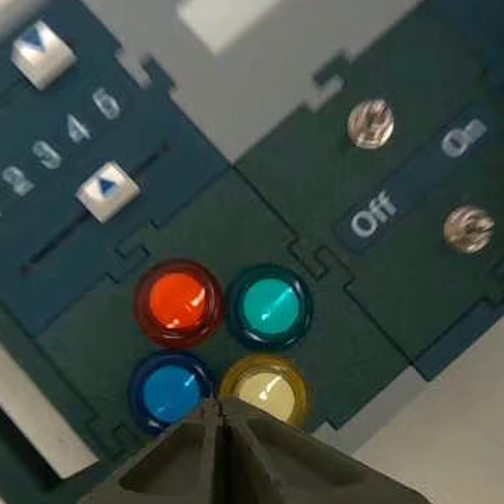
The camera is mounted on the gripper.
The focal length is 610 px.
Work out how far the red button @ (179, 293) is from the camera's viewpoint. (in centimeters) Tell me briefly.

The camera is separated from the red button @ (179, 293) by 21.7cm.

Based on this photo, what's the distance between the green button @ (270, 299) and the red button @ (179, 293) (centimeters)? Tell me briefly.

The straight-line distance between the green button @ (270, 299) and the red button @ (179, 293) is 3.2cm.

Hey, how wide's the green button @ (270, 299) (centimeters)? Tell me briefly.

The green button @ (270, 299) is roughly 2.1cm across.

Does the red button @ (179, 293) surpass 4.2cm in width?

no

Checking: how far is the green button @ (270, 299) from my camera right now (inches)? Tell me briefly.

The camera sees the green button @ (270, 299) at a depth of 8.5in.

